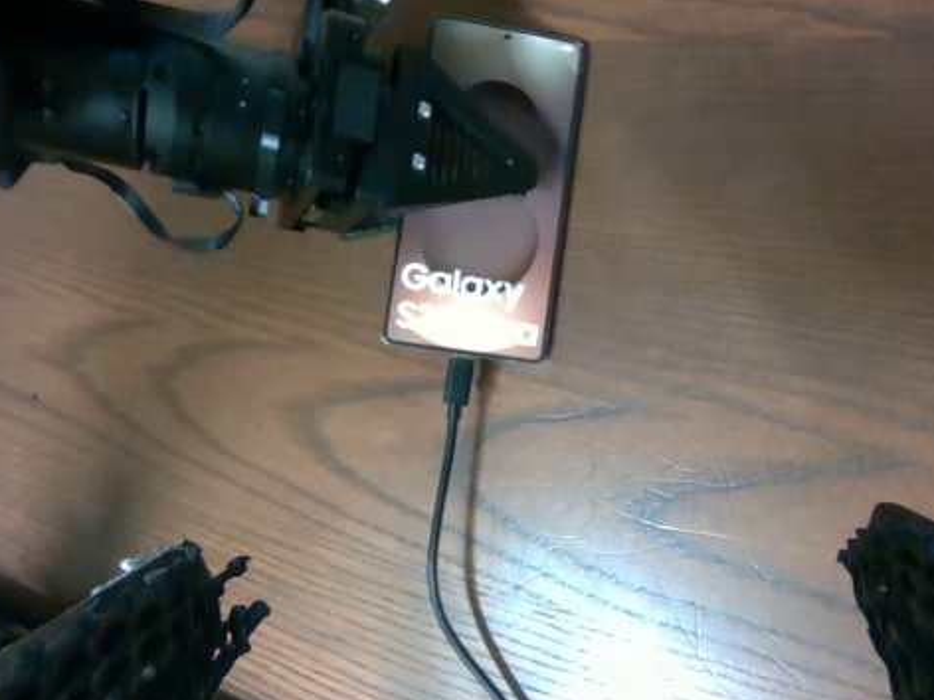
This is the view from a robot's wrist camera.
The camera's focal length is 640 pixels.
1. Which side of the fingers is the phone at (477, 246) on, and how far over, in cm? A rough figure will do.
Close to 2 cm to the left.
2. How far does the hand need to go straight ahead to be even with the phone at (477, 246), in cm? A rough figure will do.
Still 24 cm.
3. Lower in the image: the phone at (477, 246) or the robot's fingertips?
The robot's fingertips are lower in the image.
